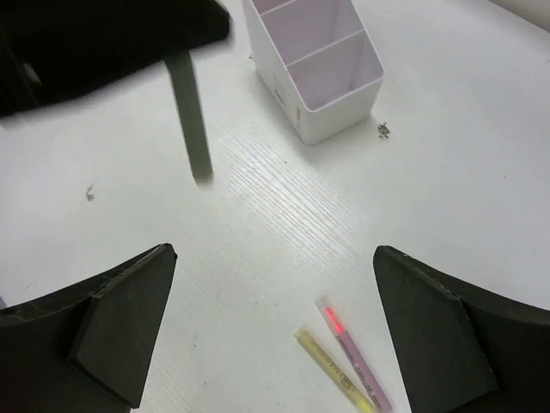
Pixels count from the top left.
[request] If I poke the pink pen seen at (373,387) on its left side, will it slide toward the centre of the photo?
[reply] no
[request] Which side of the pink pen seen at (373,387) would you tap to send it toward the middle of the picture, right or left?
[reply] right
